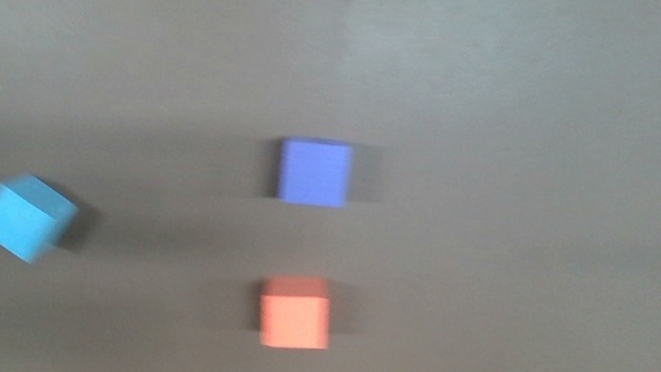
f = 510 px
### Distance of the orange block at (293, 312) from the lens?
535mm.

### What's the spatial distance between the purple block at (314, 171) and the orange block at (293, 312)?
152mm.

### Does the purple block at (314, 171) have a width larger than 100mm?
Nope.

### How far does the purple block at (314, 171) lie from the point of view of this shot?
487mm.

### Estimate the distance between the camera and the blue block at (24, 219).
524mm.

